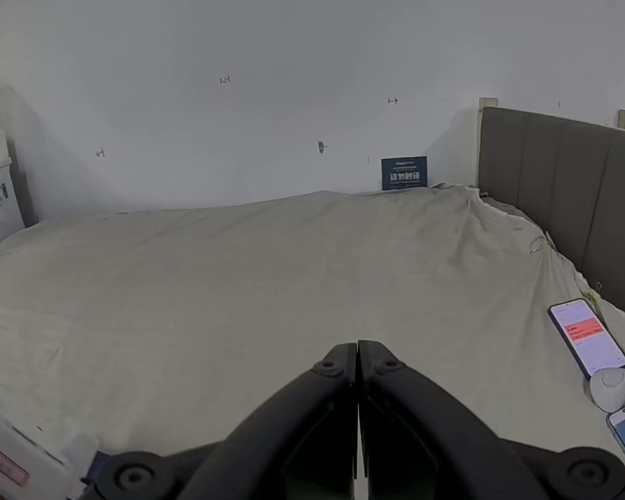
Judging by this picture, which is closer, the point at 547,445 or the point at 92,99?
the point at 547,445

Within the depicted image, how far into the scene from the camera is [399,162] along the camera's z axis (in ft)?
3.730

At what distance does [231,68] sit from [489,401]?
1.205 metres

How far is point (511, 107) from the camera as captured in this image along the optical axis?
0.992 meters

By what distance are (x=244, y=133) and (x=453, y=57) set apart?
0.829m

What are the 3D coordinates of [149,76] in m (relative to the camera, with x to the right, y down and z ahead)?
(-0.668, -0.643, 1.037)

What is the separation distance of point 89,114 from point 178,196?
57.3cm

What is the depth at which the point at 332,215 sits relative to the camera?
96.6 centimetres

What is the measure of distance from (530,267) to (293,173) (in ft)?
2.893

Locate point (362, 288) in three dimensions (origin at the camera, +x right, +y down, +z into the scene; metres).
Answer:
(0.094, 0.075, 0.607)

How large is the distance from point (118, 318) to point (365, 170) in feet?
3.095

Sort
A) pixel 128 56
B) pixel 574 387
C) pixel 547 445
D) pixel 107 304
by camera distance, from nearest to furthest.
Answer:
pixel 547 445 < pixel 574 387 < pixel 107 304 < pixel 128 56

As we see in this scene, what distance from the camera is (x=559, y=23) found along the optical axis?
78.9 centimetres

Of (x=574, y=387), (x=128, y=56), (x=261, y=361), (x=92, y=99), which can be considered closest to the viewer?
(x=574, y=387)

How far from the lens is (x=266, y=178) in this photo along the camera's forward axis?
1197 millimetres

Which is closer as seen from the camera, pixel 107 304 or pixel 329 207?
pixel 107 304

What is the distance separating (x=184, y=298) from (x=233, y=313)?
0.424 ft

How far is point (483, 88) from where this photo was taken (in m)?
0.973

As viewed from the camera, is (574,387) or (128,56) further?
(128,56)

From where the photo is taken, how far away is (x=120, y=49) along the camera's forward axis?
3.234ft

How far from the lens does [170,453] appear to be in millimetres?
343

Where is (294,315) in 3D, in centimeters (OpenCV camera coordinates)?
(-3.3, 11.6, 56.4)

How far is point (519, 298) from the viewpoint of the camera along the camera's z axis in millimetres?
483
